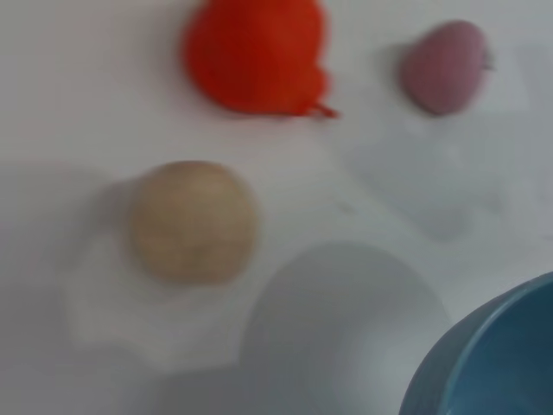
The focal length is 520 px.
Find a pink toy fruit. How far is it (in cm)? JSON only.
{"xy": [445, 67], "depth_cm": 34.3}
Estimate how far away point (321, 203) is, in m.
0.31
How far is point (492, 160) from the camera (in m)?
0.39
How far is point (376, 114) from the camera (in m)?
0.36
